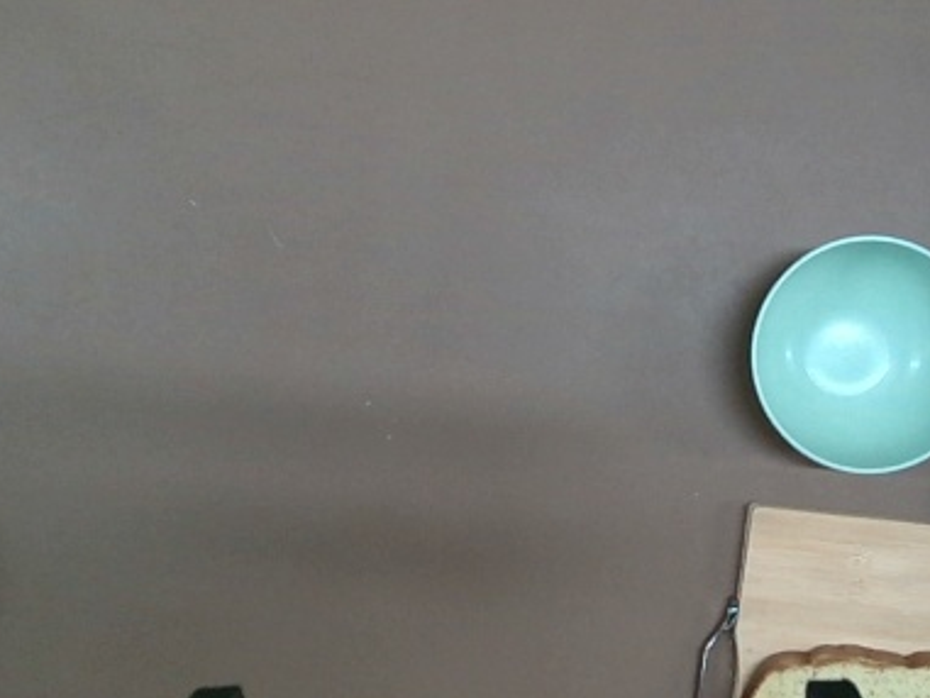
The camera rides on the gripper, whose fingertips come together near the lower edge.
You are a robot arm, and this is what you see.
Q1. Say the move that gets the fingers lined up with the mint green bowl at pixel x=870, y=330. Report lengths in cm. Round it.
A1. Move 18 cm to the right and 3 cm up to align with the mint green bowl.

Q2. In this picture, the wooden cutting board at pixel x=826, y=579 is left of the gripper or right?
A2. Right, as far as I can tell.

Q3. How far past the fingertips, in the pointing direction, is the mint green bowl in cm? Round it.
A3. Estimated 41 cm.

Q4. Quick one: depth of the wooden cutting board in cm? Round it.
A4. Looks like 57 cm.

